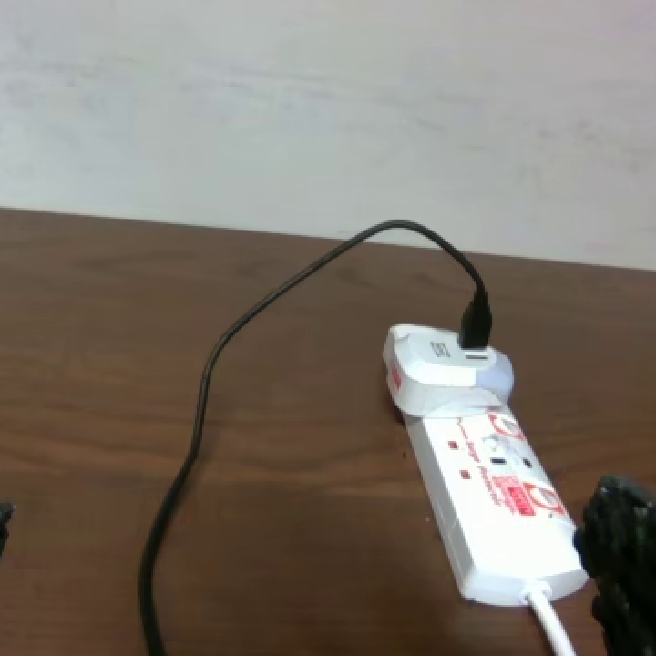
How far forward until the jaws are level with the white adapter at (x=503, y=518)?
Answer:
15.1 centimeters.
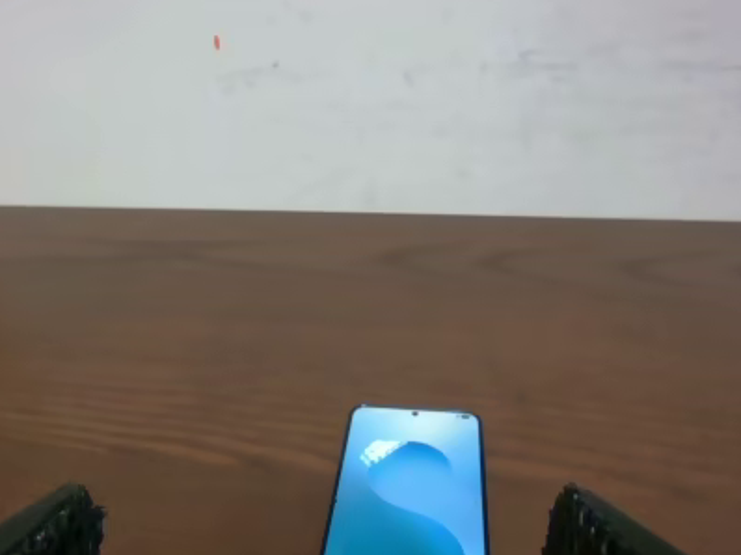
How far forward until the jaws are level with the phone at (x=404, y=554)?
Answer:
12.2 centimeters.
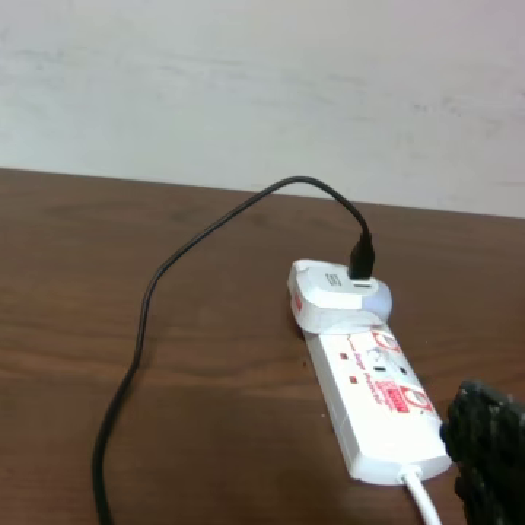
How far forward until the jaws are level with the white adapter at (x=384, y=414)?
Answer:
15.1 centimeters.
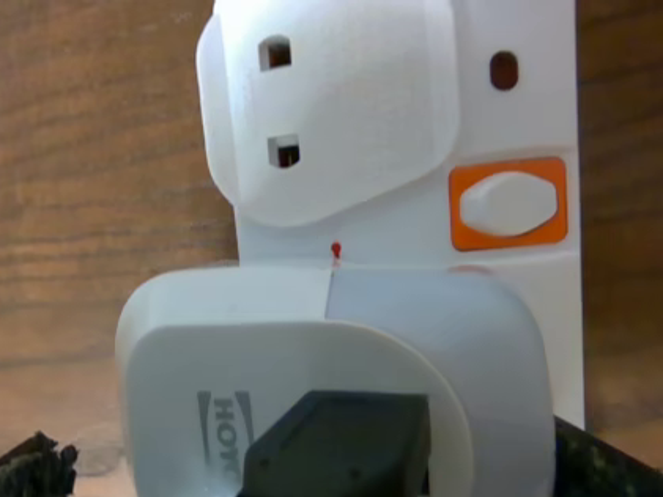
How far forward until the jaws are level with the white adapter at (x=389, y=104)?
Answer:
2.3 centimeters.
